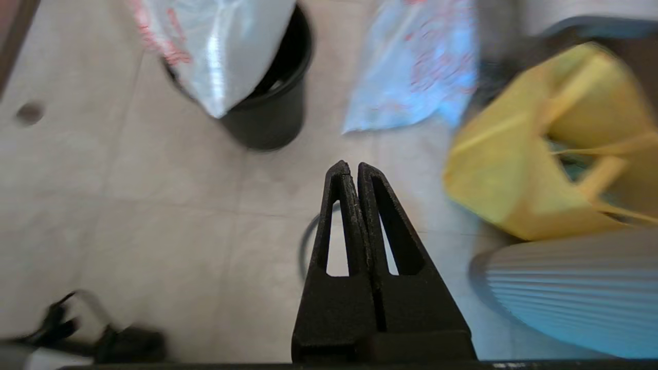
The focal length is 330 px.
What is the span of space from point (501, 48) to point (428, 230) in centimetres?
43.6

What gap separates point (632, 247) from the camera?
12.65 inches

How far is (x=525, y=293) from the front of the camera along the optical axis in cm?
50.8

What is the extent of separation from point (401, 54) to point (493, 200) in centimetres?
34.0

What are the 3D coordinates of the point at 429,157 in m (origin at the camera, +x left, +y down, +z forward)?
(-0.227, -0.065, 0.763)

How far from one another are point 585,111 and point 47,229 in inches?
40.97

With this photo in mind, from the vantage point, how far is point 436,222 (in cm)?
72.5

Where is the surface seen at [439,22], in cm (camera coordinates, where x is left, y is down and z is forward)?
(-21.2, -31.8, 64.1)

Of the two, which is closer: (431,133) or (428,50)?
(428,50)

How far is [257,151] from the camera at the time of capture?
0.763 m

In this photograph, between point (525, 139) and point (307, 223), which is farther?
point (307, 223)

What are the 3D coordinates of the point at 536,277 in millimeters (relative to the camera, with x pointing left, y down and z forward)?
(-293, 130, 467)

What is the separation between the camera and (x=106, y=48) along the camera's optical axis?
829 millimetres

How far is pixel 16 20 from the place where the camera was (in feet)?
2.692

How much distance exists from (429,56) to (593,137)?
1.075 feet

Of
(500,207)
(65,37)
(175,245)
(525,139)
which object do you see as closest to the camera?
(525,139)

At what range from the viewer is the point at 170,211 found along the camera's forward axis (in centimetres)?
72.8

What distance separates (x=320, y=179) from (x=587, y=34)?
0.521 m

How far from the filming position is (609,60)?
0.429 meters

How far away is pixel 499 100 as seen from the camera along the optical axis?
0.569m

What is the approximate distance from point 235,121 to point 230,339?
0.431 meters

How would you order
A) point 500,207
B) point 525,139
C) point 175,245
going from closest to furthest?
point 525,139, point 500,207, point 175,245

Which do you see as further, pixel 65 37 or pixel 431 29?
pixel 65 37
